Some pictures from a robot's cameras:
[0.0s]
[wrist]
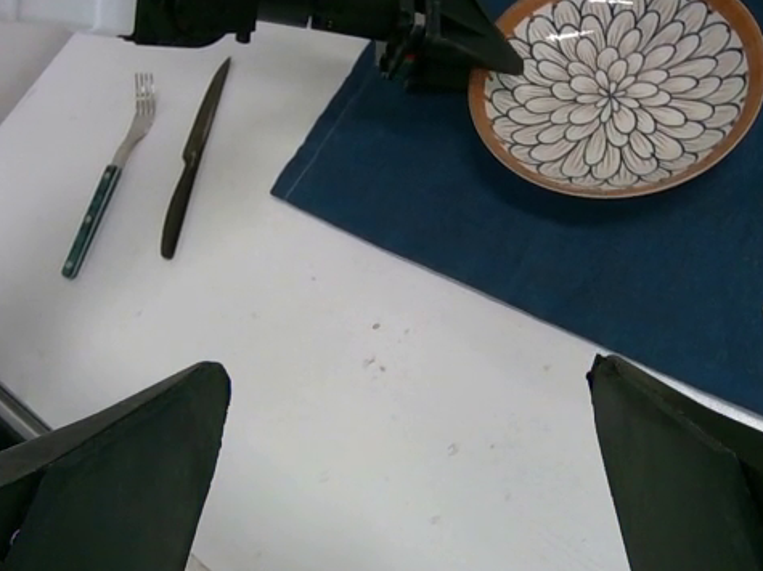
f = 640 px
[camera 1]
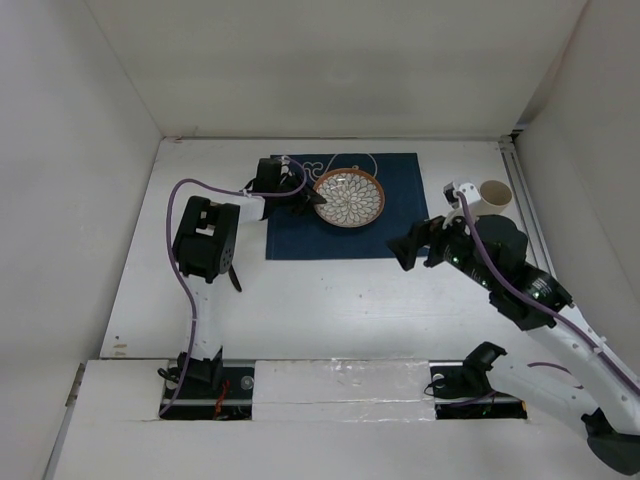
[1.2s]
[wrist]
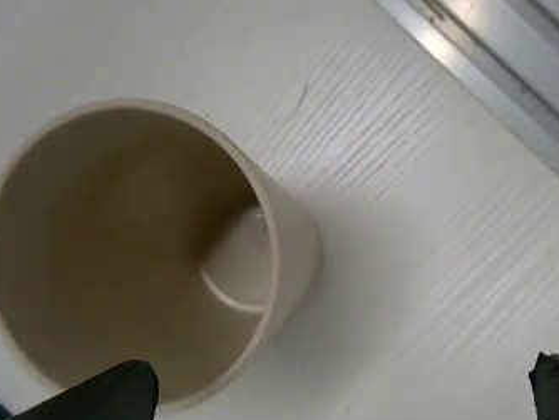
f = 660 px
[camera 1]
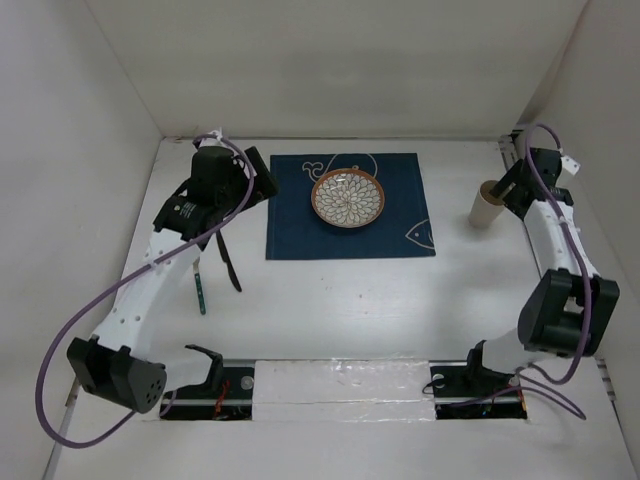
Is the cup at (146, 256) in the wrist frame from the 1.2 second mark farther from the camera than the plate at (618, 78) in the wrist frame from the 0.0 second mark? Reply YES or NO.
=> NO.
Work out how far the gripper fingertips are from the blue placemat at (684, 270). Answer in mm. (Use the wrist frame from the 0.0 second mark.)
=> 323 mm.
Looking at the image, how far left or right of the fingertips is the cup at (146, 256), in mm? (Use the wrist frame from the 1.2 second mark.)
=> Left 80 mm.
